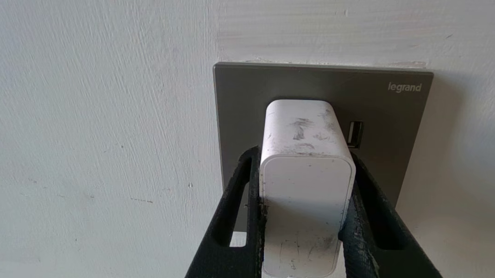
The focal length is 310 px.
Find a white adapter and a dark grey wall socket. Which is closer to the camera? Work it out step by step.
White adapter: pixel (306, 162), depth ≈ 9.1 cm
Dark grey wall socket: pixel (376, 97), depth ≈ 12.8 cm
Depths: 9.1 < 12.8
Closer to the camera: white adapter
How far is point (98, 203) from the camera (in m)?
0.179
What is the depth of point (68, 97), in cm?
14.7
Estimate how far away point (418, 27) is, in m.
0.124
